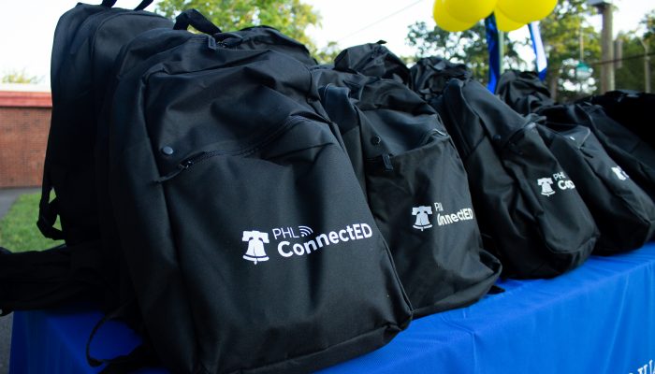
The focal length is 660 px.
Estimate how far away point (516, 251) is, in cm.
117.7
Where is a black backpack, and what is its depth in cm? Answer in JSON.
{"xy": [412, 187], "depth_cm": 103.5}
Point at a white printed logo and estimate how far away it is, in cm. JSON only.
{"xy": [298, 244], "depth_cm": 82.8}
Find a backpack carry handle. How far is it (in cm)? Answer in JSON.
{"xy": [195, 22], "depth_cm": 107.0}
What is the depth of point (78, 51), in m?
1.040
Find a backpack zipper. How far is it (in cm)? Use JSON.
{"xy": [227, 152], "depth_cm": 85.2}
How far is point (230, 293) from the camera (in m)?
0.778
